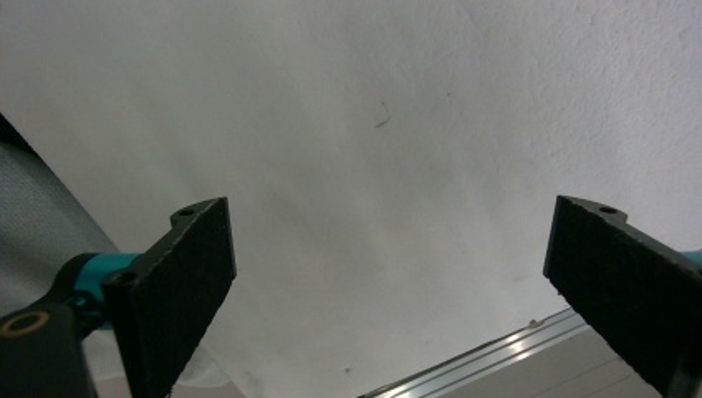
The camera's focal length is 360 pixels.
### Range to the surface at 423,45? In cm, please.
16.4

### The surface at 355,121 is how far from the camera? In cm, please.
17.2

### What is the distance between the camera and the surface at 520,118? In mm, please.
185

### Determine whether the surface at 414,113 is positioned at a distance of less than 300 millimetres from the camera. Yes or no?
yes

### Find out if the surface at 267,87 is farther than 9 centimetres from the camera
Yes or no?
yes

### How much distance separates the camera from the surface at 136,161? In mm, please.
162

